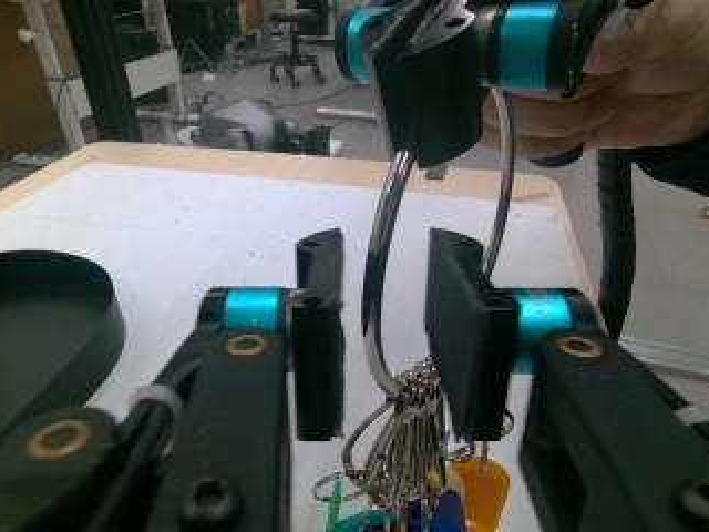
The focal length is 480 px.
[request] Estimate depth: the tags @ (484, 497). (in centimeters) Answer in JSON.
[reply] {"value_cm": 17.4}
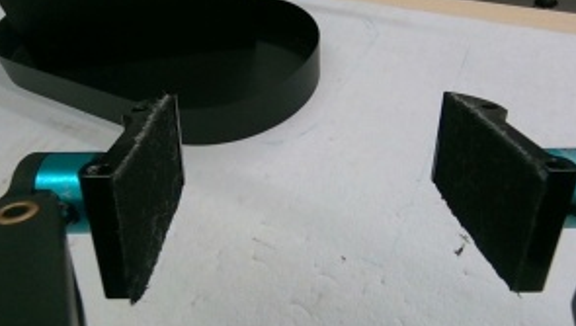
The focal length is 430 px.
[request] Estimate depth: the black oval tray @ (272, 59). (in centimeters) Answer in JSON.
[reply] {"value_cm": 33.2}
